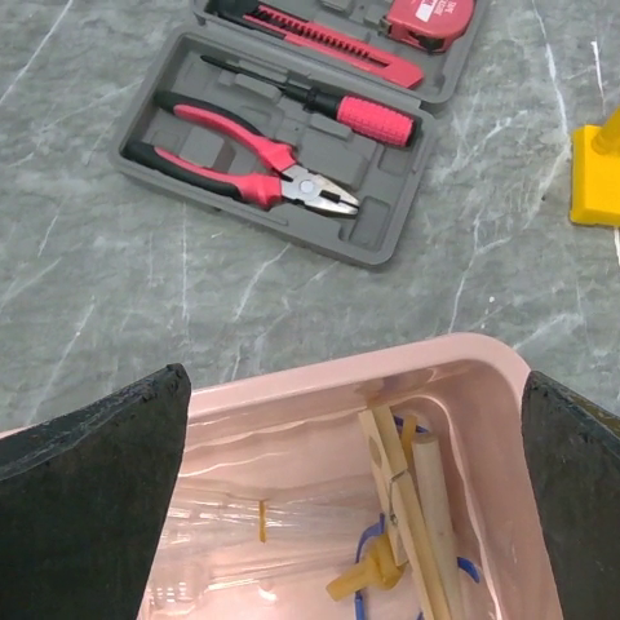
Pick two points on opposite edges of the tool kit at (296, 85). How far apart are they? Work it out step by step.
Real size: about 20.1 cm
Endpoints: (169, 37), (436, 139)
Apparent size = sqrt((436 - 169)^2 + (139 - 37)^2) = 286 px
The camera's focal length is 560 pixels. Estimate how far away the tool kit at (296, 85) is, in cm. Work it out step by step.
Distance from the camera = focal length * real size / apparent size = 560 * 20.1 / 286 = 39.4 cm
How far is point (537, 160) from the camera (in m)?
0.424
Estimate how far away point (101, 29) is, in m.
0.412
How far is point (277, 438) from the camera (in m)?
0.350
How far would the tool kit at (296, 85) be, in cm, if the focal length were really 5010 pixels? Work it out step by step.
Distance from the camera = focal length * real size / apparent size = 5010 * 20.1 / 286 = 352.1 cm
